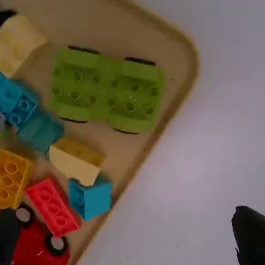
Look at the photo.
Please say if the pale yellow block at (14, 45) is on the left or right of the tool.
left

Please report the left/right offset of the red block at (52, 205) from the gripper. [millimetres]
77 to the left

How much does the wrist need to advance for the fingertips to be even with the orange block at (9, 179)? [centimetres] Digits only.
10.8

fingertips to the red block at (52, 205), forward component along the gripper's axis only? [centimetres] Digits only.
10.7

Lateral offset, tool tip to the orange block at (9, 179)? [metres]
0.115 to the left

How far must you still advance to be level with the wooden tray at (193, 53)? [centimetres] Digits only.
13.1

